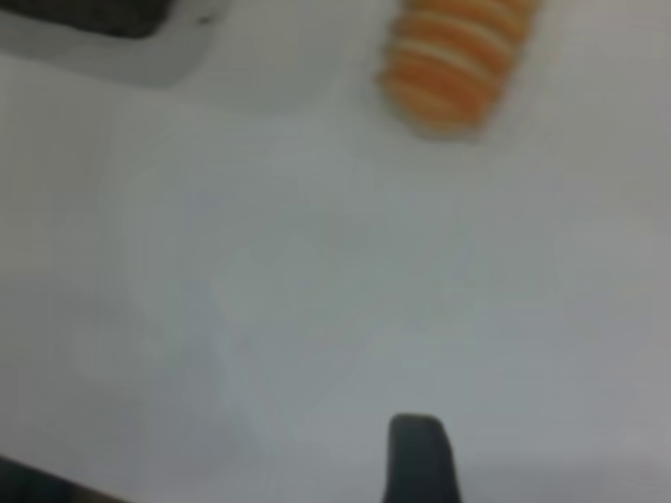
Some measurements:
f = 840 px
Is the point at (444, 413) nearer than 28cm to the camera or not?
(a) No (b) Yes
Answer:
(a) No
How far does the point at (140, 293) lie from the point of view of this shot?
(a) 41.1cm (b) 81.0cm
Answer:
(a) 41.1cm
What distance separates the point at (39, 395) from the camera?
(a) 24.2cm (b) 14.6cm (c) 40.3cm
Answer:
(c) 40.3cm
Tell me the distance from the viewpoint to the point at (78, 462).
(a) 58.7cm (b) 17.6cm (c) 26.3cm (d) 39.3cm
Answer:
(d) 39.3cm
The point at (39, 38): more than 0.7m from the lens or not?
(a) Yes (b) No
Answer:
(b) No
